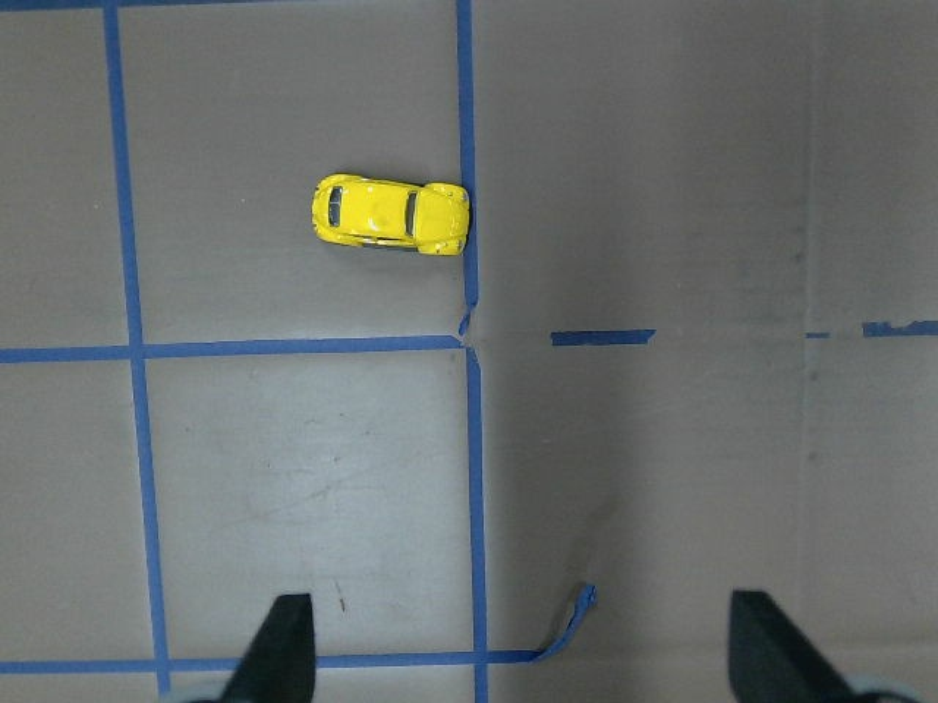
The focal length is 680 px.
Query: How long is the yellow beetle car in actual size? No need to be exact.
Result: 10cm
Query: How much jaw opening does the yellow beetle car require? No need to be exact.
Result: 4cm
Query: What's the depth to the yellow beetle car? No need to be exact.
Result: 44cm
